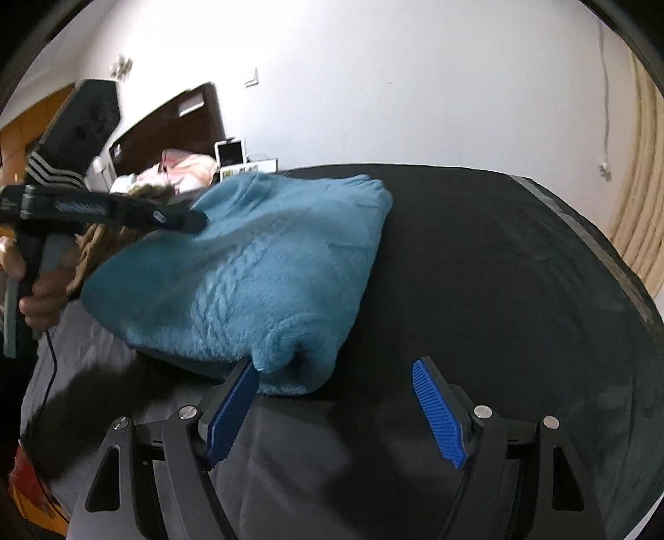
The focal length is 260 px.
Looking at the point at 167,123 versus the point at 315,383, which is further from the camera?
the point at 167,123

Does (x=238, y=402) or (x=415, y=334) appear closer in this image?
(x=238, y=402)

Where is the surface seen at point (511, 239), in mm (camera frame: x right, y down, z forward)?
(219, -63, 259)

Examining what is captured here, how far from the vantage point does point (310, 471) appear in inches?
4.55

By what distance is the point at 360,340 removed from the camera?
0.592 ft

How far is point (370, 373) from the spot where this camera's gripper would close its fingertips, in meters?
0.042

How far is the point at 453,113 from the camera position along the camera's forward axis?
66.3cm

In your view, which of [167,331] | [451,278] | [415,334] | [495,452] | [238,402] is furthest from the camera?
[451,278]

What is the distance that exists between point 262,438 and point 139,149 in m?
2.215

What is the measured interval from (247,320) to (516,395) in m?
0.175

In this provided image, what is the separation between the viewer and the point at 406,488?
0.103 m

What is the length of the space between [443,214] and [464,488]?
327mm

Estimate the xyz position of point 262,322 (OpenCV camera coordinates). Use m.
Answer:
(-0.035, 0.015, 0.120)

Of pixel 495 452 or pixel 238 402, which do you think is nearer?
pixel 495 452

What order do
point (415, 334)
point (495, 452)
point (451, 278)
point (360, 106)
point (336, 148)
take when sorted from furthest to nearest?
1. point (336, 148)
2. point (360, 106)
3. point (451, 278)
4. point (415, 334)
5. point (495, 452)

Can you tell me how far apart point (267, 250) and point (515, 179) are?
58.4 centimetres

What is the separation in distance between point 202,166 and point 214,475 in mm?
1294

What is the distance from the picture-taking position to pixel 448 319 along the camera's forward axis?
0.608 feet

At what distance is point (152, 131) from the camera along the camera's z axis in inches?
45.18

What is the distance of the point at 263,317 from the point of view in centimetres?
12.2

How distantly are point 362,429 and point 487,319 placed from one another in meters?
0.130

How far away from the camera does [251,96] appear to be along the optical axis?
2.906 feet

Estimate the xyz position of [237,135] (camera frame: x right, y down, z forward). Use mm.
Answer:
(-500, -788, 1055)

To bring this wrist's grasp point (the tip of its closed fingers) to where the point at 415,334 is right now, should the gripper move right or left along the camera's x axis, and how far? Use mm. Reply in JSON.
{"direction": "right", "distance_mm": 58}

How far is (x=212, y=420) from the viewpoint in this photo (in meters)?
0.065

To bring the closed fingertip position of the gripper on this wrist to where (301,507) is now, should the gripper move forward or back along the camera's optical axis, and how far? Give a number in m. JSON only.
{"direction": "back", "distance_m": 0.030}

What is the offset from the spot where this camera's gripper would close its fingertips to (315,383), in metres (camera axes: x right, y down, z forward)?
(-0.012, 0.015, 0.006)
